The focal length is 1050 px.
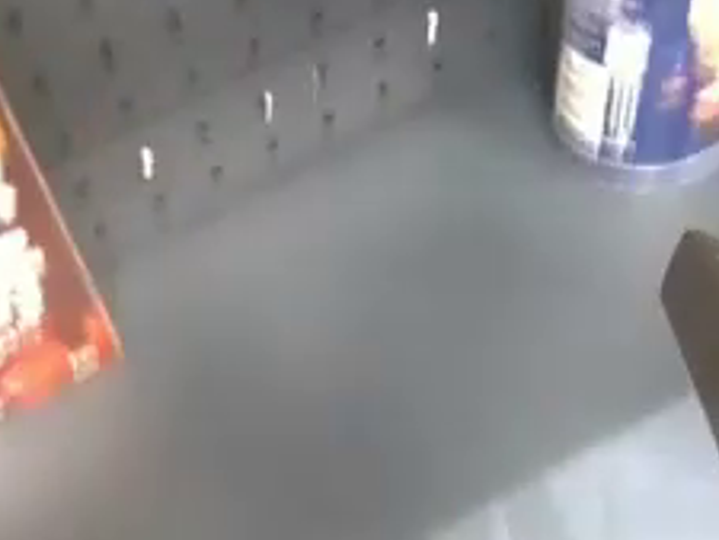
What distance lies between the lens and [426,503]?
33.2 cm

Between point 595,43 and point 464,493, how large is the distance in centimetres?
15.5

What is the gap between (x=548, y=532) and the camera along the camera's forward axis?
325 millimetres

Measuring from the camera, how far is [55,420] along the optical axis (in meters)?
0.36

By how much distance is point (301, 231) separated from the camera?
0.40 meters

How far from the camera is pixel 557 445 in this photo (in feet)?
1.13

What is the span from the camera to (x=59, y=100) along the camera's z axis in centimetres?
34.2

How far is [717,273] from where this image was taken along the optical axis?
0.396ft

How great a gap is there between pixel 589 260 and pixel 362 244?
0.08 meters

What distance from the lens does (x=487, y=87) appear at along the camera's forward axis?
444mm

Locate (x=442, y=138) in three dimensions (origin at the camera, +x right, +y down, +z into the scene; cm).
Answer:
(3.1, -5.2, 42.9)

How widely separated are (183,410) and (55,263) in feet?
0.23

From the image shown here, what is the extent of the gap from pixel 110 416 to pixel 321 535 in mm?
87

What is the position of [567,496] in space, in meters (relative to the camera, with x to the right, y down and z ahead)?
(0.062, 0.069, 0.332)

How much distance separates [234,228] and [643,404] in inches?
6.28

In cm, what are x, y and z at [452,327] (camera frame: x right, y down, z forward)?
(3.1, 2.0, 37.4)

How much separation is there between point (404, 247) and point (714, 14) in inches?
4.90

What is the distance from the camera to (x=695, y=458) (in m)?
0.34
